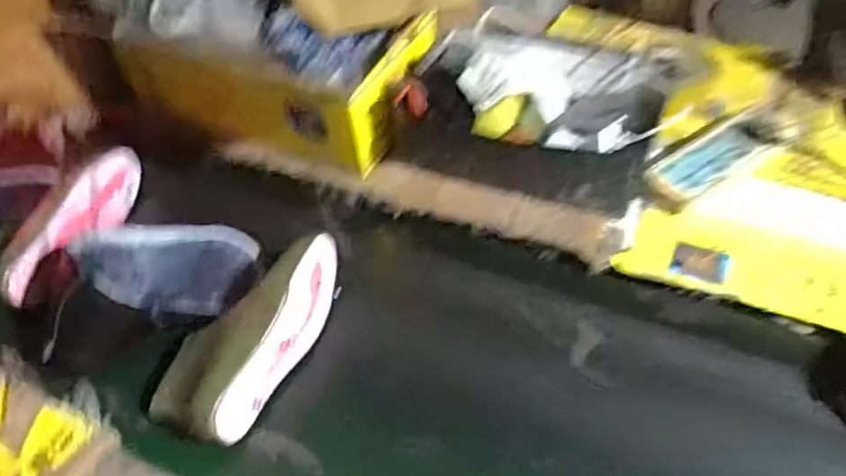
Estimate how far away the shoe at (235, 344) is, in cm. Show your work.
Edges: (330, 235), (181, 432)
True span parallel to the image plane: about 28.5 cm
Apparent span = sqrt((330 - 181)^2 + (432 - 235)^2) = 247 px
Focal length: about 630 px
Distance = focal length * true span / apparent span = 630 * 28.5 / 247 = 72.7 cm
